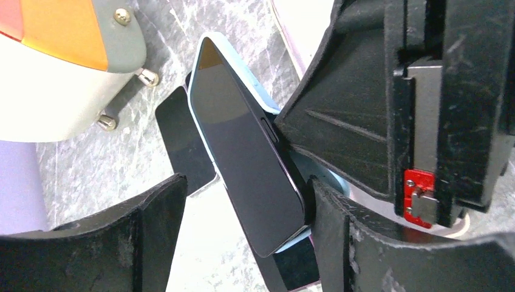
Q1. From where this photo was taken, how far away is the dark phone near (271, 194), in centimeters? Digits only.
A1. 14.4

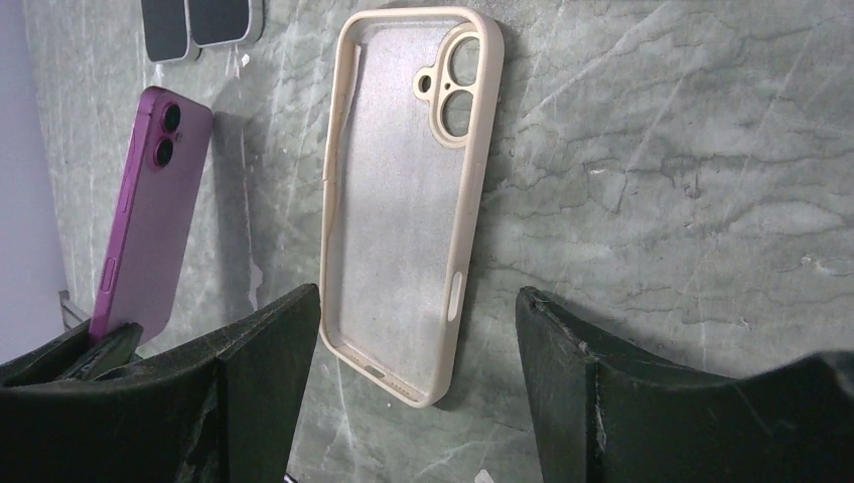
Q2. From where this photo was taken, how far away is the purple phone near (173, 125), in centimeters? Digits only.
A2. 22.2

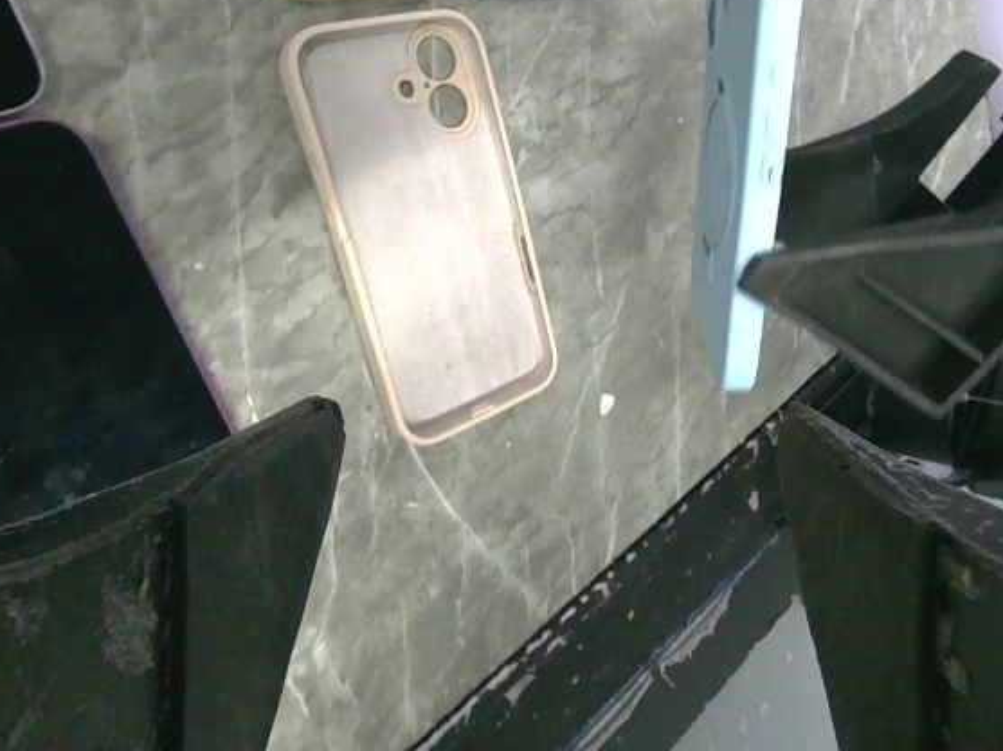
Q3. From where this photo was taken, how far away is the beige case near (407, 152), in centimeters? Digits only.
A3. 28.3

